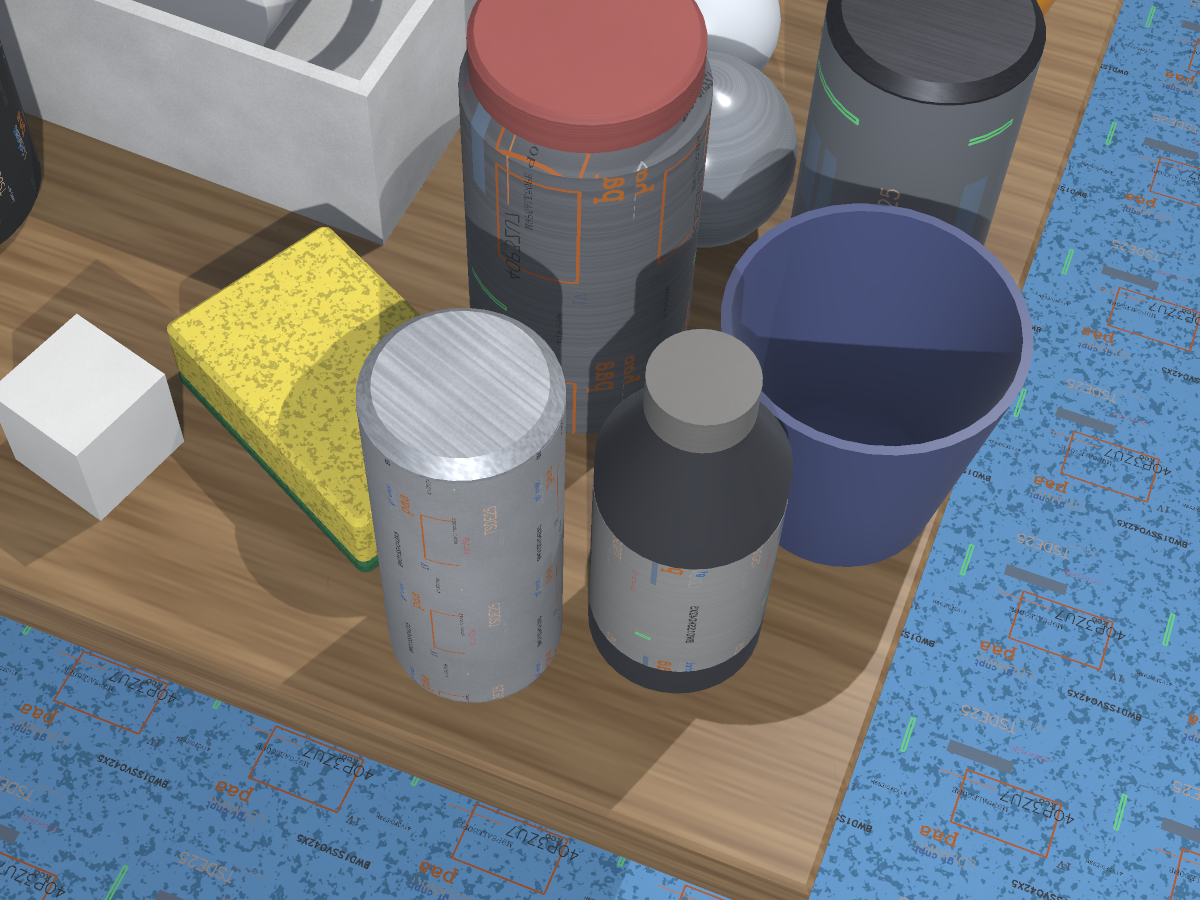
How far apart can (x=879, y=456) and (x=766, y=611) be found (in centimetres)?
8.9

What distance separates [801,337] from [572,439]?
0.083 meters

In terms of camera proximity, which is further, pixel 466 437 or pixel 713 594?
pixel 713 594

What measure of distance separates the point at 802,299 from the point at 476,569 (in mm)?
153

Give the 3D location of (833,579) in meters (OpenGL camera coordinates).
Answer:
(0.074, -0.041, -0.608)

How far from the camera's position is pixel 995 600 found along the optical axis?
62.76 inches

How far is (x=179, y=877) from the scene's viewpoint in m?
1.448

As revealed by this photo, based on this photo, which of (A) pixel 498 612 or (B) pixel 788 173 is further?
(B) pixel 788 173

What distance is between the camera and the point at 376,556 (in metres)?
0.602

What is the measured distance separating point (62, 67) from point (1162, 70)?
4.864 feet

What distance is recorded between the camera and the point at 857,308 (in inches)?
23.90

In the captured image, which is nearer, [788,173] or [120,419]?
[120,419]

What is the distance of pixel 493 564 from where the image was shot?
1.669 ft

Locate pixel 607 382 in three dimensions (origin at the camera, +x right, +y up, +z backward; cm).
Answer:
(0.2, 2.1, -60.5)

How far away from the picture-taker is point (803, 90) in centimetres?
72.1

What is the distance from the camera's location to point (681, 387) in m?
0.489

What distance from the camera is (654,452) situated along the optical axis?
0.501 meters
